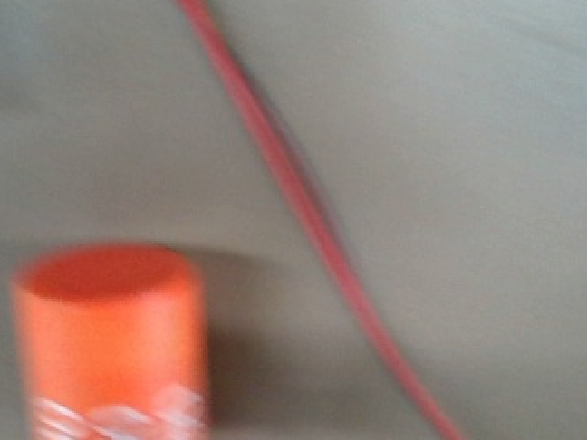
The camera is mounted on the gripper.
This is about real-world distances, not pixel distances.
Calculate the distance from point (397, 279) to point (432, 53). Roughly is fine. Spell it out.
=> sixty-two millimetres
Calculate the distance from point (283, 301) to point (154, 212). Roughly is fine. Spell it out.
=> forty-six millimetres
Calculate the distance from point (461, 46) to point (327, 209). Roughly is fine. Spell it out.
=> fifty-three millimetres
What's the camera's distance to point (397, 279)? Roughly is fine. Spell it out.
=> two hundred four millimetres
